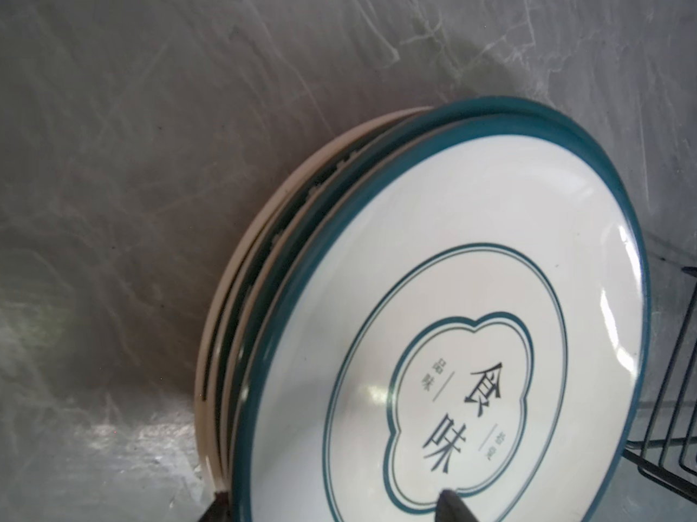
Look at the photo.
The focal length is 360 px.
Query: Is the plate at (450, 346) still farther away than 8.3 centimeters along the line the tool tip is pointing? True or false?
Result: False.
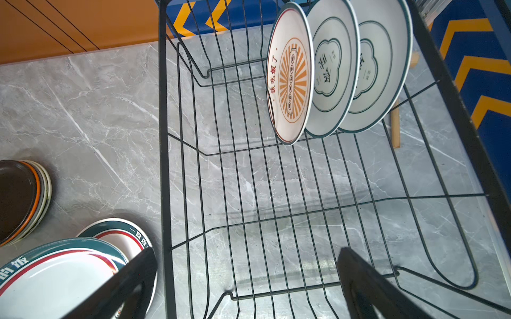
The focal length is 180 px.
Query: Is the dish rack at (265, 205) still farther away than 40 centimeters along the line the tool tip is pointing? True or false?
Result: False.
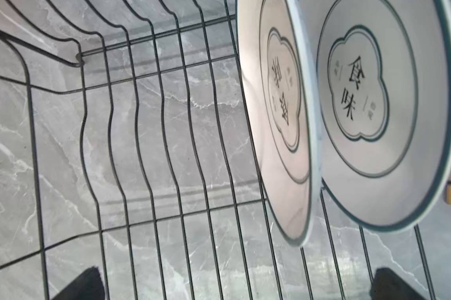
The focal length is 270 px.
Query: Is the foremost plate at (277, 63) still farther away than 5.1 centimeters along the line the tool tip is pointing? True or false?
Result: True.
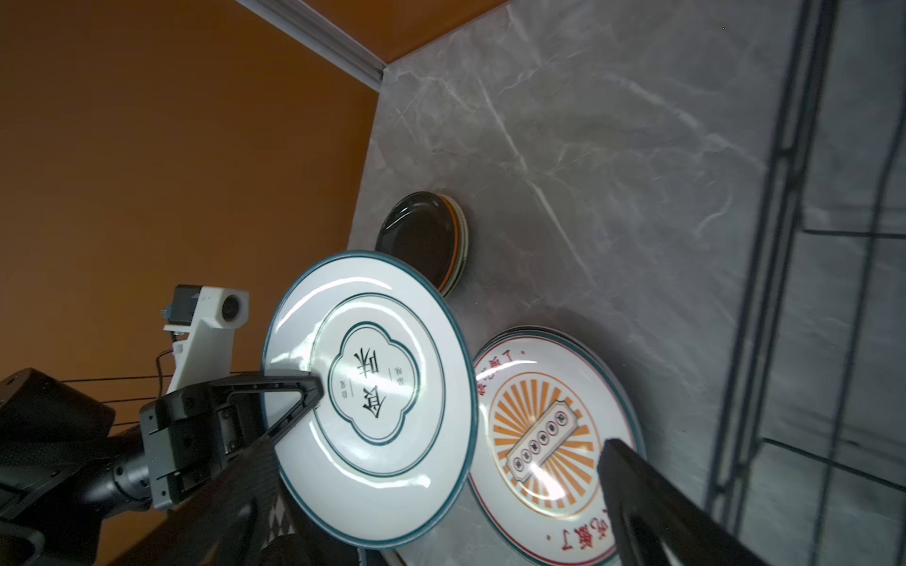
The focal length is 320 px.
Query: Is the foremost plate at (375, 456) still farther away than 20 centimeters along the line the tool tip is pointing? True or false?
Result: False.
